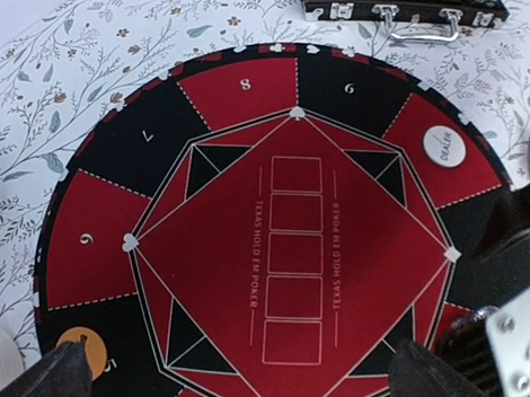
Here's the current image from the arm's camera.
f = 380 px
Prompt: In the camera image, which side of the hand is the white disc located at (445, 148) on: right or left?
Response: right

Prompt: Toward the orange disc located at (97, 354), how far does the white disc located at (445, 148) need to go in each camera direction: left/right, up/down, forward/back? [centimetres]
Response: left by 33 cm / down by 17 cm / back by 7 cm

